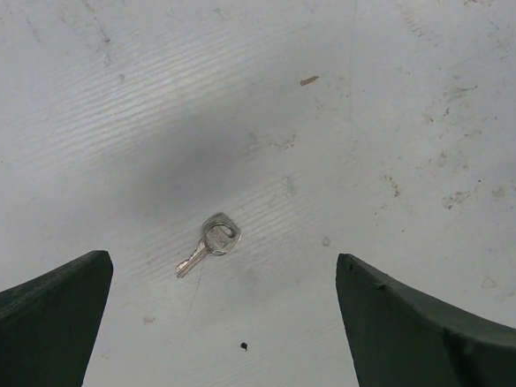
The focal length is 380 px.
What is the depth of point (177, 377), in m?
0.285
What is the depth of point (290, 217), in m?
0.264
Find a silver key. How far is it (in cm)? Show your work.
Location: (220, 231)
Endpoints: (177, 276), (232, 222)
Apparent size = sqrt((232 - 177)^2 + (276 - 222)^2) = 77 px
Physical size ≈ 5.4 cm
Depth = focal length * physical size / apparent size = 380 * 5.4 / 77 = 26.6 cm
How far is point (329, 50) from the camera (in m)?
0.239
